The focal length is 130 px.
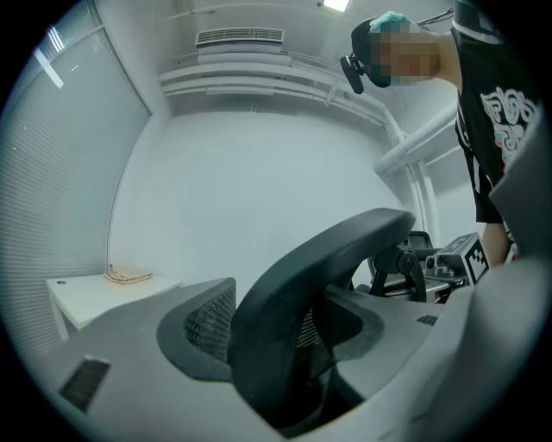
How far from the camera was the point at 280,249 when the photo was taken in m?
1.046

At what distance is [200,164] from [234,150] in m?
0.354

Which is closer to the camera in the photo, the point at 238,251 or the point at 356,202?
the point at 238,251

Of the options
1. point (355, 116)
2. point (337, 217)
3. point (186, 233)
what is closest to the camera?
point (186, 233)

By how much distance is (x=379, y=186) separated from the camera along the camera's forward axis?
4.366 ft

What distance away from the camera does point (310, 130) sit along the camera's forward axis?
1.340m

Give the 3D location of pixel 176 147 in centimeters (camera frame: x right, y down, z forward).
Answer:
(-106.6, -78.3, 110.4)

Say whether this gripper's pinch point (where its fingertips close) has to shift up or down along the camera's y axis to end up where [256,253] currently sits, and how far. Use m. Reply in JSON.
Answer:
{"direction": "down", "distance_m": 0.219}

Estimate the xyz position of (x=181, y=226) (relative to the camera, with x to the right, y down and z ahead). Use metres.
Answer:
(-0.798, 0.062, 0.975)

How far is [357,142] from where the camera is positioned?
1.423 meters

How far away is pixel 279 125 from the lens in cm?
130.0

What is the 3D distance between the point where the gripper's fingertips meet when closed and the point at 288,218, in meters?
1.001

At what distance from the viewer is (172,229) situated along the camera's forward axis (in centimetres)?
96.0

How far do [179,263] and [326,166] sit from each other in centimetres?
166.5

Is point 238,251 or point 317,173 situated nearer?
point 238,251

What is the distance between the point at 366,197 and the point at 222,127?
1.776 meters

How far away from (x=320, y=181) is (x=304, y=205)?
0.308m

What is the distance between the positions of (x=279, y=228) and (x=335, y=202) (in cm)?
60.5

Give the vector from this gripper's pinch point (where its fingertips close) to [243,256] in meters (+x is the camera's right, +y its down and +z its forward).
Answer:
(-0.257, 0.245, 0.890)

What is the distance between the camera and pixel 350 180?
4.174 ft

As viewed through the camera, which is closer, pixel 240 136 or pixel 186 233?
pixel 186 233

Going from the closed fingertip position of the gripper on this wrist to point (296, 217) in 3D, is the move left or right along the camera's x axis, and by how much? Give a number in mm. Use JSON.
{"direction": "right", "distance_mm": 176}

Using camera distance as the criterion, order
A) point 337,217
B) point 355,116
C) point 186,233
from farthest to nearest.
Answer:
point 355,116 → point 337,217 → point 186,233

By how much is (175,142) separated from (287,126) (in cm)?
128.3

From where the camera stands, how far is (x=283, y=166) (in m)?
1.196

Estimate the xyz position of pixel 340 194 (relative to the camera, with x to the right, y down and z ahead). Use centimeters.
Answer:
(65.7, -25.0, 121.9)

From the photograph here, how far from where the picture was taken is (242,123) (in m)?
1.252
